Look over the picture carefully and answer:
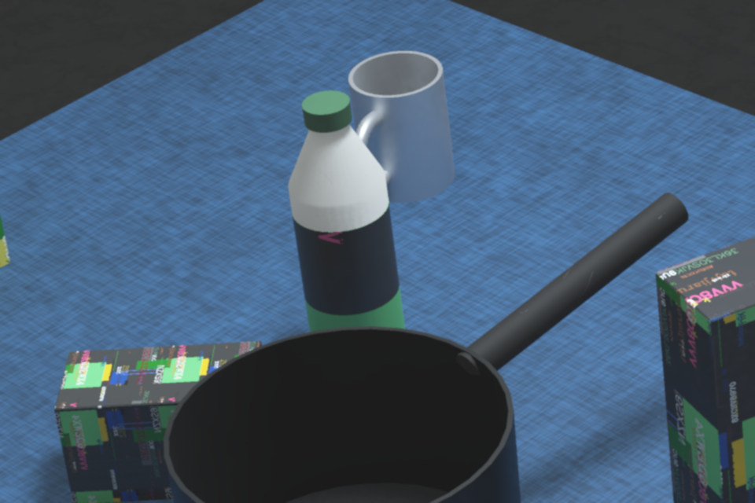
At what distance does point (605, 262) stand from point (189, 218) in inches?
17.46

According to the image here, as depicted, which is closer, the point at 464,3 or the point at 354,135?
the point at 354,135

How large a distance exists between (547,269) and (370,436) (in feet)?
0.851

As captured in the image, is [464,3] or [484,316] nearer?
[484,316]

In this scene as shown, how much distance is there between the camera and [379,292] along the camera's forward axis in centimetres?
202.4

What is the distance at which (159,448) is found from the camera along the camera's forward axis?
1.941m

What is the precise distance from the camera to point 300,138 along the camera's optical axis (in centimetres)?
232.3

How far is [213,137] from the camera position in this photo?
2340 millimetres

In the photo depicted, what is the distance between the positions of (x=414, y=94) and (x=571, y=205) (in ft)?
0.436

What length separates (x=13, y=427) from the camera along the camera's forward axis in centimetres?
204.9

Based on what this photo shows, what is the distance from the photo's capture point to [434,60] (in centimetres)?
222.3

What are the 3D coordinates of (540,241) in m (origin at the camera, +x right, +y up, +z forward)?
(0.111, 0.007, 2.167)

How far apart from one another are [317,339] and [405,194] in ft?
1.149

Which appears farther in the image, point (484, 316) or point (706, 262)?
point (484, 316)

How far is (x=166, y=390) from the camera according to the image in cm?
193.4

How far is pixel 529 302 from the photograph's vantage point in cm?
187.8

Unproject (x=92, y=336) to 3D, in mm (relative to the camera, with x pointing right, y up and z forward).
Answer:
(-190, -57, 2129)
